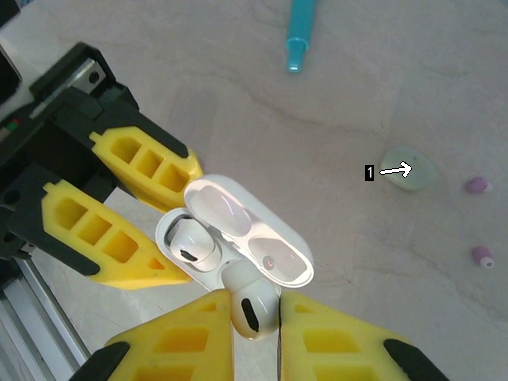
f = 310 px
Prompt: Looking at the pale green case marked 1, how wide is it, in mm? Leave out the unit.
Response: 61

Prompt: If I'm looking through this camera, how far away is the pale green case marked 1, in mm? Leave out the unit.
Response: 355

